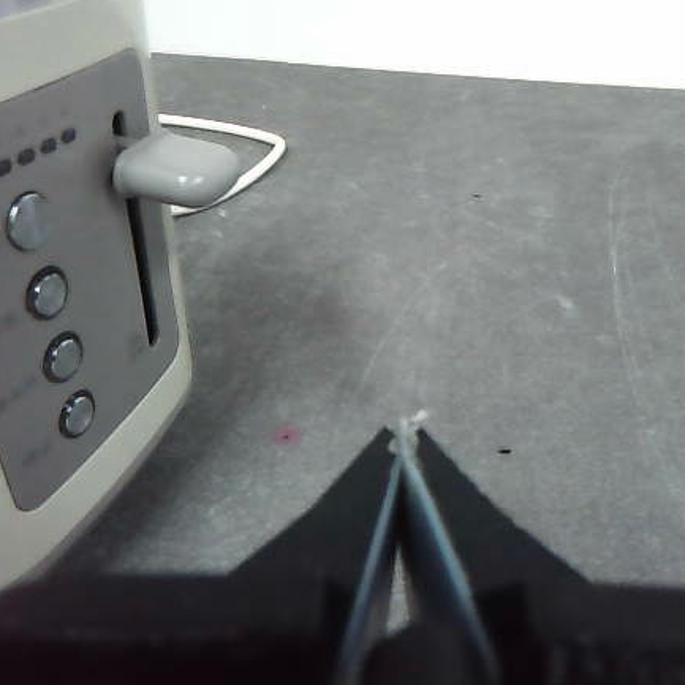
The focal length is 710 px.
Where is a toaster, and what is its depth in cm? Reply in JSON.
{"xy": [45, 356], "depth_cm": 18.6}
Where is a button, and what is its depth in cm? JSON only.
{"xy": [27, 214], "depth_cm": 17.1}
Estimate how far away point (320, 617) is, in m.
0.057
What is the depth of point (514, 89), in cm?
68.5
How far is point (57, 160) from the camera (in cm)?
17.6
